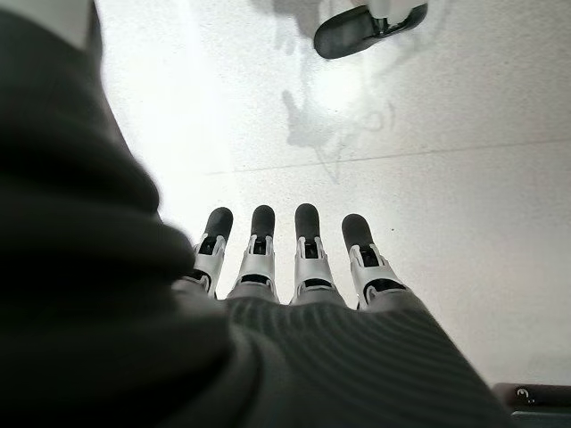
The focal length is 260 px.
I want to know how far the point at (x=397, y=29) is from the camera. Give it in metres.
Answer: approx. 0.411 metres
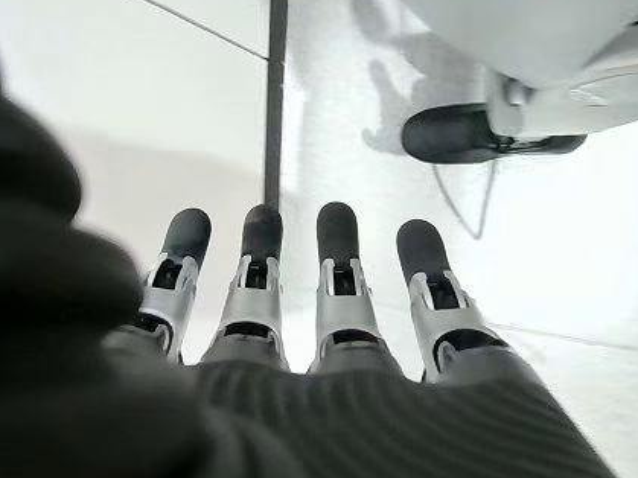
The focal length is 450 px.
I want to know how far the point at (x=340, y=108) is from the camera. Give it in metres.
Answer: approx. 0.550 metres
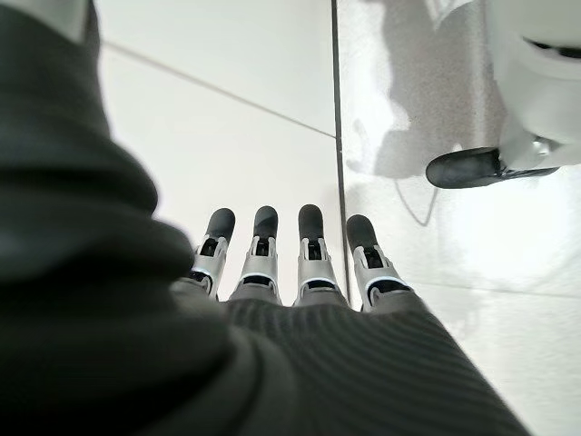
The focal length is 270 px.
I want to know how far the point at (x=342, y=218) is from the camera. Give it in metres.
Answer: approx. 0.513 metres
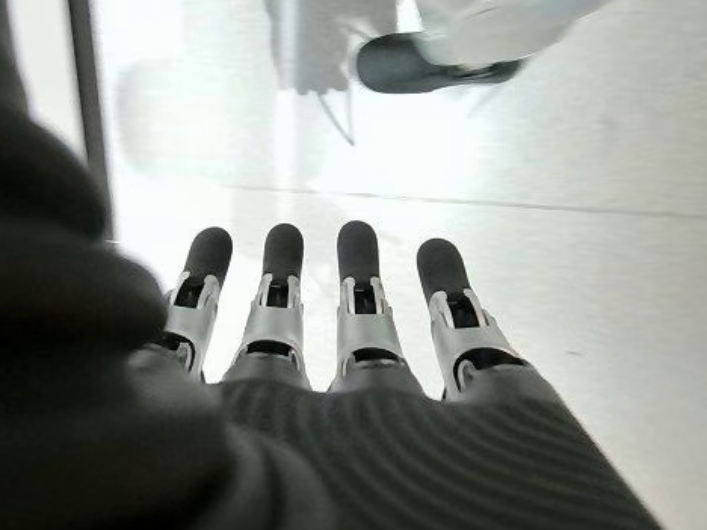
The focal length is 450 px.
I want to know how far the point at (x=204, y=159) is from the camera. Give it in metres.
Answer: approx. 0.545 metres
